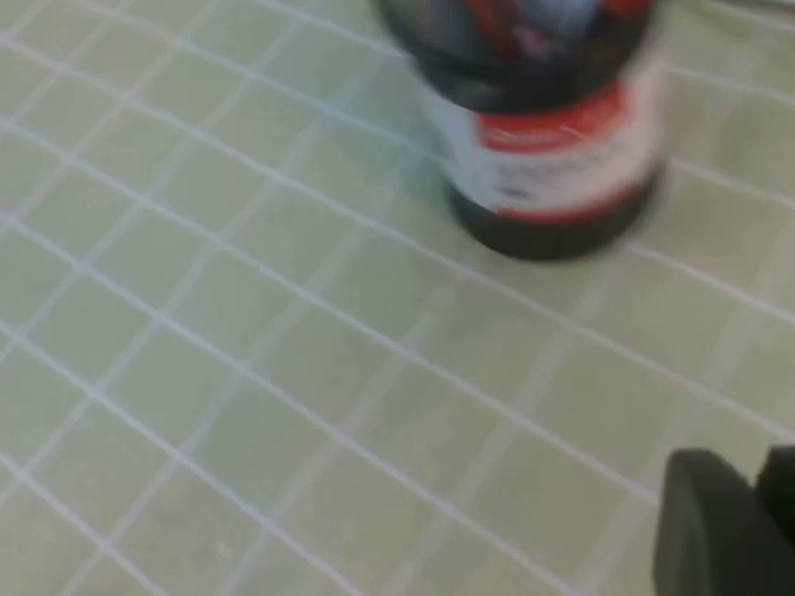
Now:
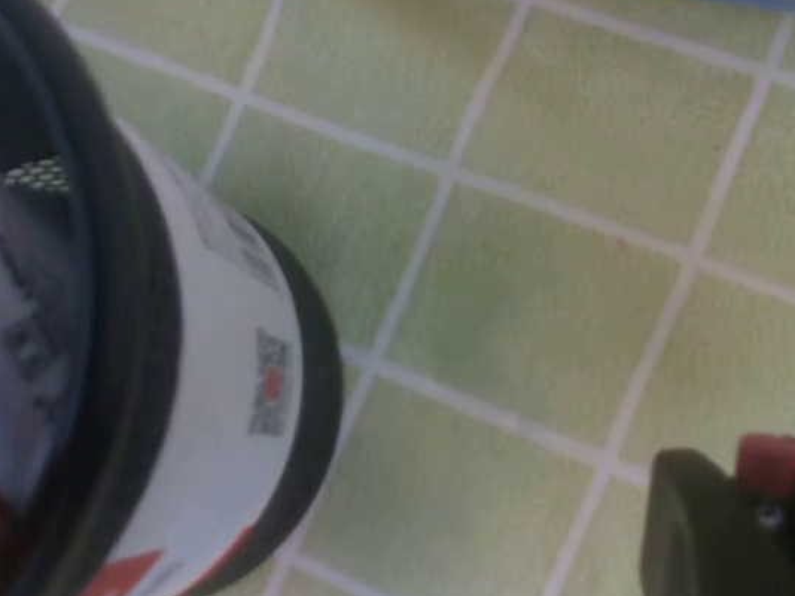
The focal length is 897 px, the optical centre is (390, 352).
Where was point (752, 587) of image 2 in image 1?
on the gripper
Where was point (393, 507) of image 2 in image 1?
[697, 230]
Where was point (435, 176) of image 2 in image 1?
[741, 93]
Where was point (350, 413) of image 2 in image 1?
[678, 189]
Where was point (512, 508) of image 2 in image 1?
[766, 236]
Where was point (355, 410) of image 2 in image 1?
[681, 187]
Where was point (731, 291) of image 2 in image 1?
out of view
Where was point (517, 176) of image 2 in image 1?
[786, 97]
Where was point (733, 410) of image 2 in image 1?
out of view
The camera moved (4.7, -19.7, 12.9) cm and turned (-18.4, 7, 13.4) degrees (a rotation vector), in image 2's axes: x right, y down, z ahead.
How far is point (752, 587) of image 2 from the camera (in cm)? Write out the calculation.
In image 1: it moves with the camera, so can't triangulate
Depth by eye ≈ 8.0 cm
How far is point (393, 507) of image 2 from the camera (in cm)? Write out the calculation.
In image 1: (697, 230)
Lens distortion: small
With the camera's turn undone = (697, 230) rotated by (18.4, -7, -13.4) degrees = (532, -140)
Disparity in y = -140 − 507 = -647 px
Pixels from centre = -140 − 352 = -492 px
Depth = (focal length × move down − pixels from centre × move ahead) / disparity = (897 × (-19.7) − (-492) × 12.9) / (-647) = (-17670.9 − (-6346.8)) / (-647) = -11324.1 / (-647) = 17.5 cm
